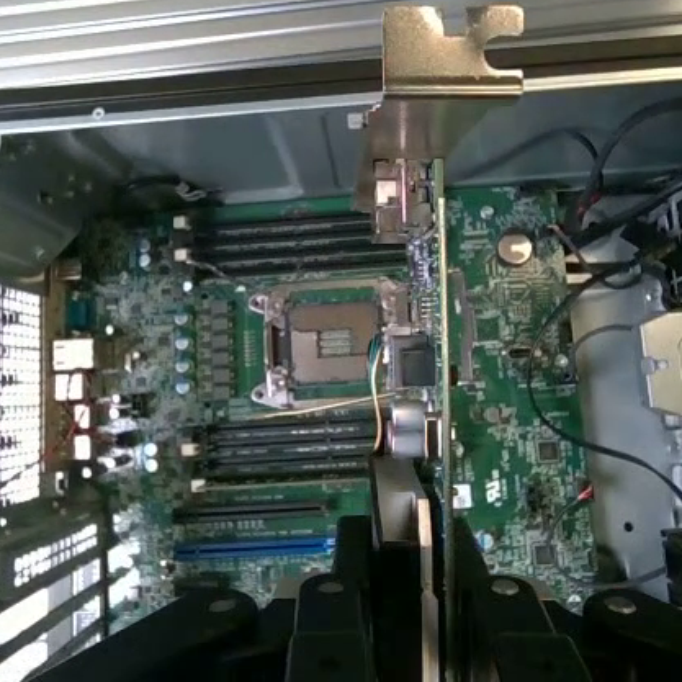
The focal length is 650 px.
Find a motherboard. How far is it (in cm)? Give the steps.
Pixel: (246, 342)
Opposite edges: (76, 423), (575, 389)
Apparent size = sqrt((575 - 76)^2 + (423 - 389)^2) = 500 px
True size: about 29.6 cm
Distance = focal length * true size / apparent size = 650 * 29.6 / 500 = 38.5 cm
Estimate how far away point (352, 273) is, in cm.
39.7
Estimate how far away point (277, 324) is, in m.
0.39
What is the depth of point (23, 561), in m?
0.29
